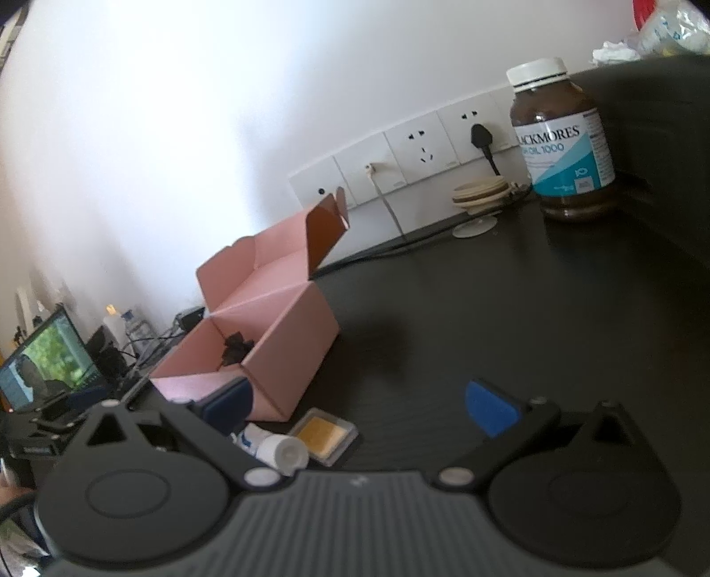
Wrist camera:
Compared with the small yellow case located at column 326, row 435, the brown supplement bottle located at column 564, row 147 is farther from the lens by 3.9 centimetres.
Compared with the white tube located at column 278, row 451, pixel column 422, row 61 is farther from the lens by 20.5 centimetres.
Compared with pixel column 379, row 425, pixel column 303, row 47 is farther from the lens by 20.1 centimetres.
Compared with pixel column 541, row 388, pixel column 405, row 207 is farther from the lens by 32.9 centimetres.
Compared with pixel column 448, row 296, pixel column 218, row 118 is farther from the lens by 18.9 centimetres.
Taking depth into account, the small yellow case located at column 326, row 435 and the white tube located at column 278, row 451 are 3.7 centimetres apart.
